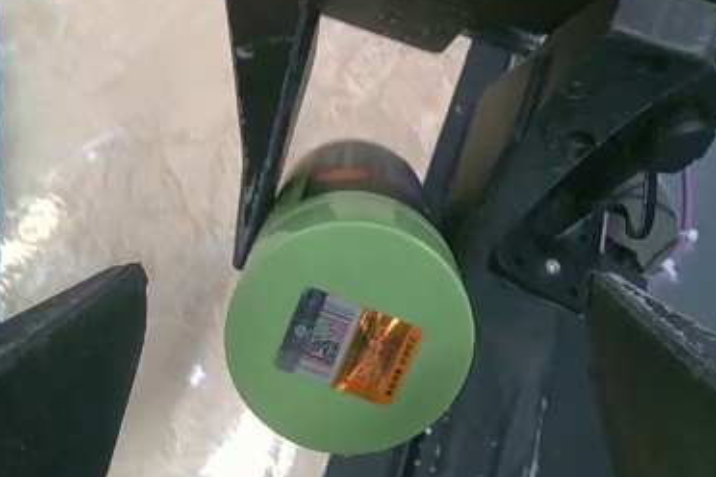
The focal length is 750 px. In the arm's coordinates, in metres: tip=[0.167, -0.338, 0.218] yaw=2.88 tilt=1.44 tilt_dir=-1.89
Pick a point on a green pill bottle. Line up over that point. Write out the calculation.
Green pill bottle: pixel (349, 335)
Going straight down, the gripper lands at: (361, 287)
Error right in the image ~ 0.000 m
Error up in the image ~ -0.008 m
Image right, in the arm's axes = (cos(yaw), sin(yaw)) = (cos(2.88), sin(2.88)) = (-0.966, 0.259)
Image up, in the arm's axes = (-sin(yaw), cos(yaw)) = (-0.259, -0.966)
Move = error right * image right + error up * image up = 0.000 * (-0.966, 0.259) + (-0.008) * (-0.259, -0.966) = (0.002, 0.008) m
Target = tip + move = (0.167, -0.338) + (0.002, 0.008) = (0.169, -0.330) m
Length of the move = sqrt(0.002**2 + 0.008**2) = 0.008 m
Already lined up (within 0.02 m)? 0.008 < 0.02, so yes
